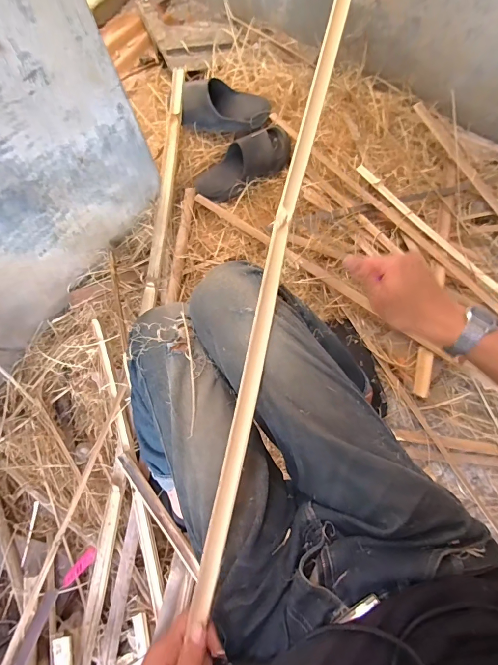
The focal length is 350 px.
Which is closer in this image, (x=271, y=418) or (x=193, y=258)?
(x=271, y=418)

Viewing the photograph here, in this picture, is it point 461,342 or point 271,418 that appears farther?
point 271,418

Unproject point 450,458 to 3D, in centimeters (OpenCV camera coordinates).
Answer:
(44.4, 27.7, 75.4)

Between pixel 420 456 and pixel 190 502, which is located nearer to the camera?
pixel 190 502

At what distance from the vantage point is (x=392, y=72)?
3.311 feet

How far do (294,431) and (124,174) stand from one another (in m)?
0.713

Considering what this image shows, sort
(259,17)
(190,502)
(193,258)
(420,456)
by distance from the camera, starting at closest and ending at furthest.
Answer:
1. (190,502)
2. (420,456)
3. (193,258)
4. (259,17)

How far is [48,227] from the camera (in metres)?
0.745

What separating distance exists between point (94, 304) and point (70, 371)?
17.5 centimetres

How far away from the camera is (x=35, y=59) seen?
0.553 m

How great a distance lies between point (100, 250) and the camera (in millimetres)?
894

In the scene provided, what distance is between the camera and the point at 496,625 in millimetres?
319

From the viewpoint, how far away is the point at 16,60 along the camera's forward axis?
0.533m

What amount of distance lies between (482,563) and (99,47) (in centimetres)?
93.8

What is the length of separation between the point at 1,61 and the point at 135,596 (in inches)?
37.79

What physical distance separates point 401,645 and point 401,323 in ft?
1.005

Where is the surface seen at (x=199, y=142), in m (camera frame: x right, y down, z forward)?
(-0.138, -0.533, 0.988)

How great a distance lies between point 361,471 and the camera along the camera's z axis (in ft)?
1.293

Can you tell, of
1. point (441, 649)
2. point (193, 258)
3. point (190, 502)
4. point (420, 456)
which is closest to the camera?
point (441, 649)

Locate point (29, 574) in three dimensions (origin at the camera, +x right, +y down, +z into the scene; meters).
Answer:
(-0.462, 0.509, 0.736)

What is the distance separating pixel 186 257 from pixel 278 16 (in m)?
0.884

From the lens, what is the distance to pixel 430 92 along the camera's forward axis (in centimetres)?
100.2

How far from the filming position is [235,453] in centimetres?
39.8
